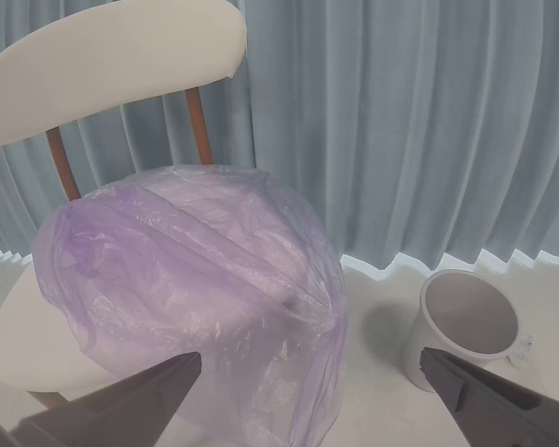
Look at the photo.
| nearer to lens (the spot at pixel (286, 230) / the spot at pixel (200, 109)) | the spot at pixel (286, 230) |
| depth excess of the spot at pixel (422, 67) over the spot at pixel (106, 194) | 0.14m |
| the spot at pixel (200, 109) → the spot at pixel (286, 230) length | 0.36m |
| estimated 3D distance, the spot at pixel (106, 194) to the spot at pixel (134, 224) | 0.13m |
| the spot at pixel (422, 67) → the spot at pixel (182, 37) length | 0.50m |
